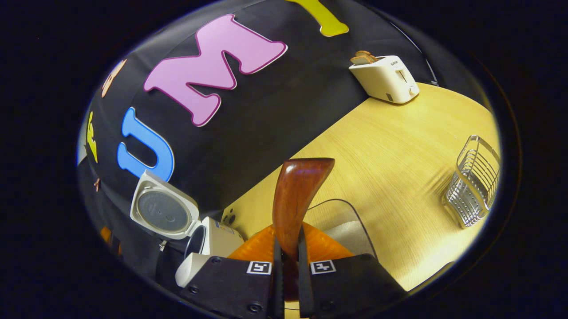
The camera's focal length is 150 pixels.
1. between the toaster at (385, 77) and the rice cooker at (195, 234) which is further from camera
The rice cooker
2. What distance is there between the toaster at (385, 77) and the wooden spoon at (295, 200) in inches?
17.1 in
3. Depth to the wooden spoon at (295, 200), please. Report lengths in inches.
3.5 in
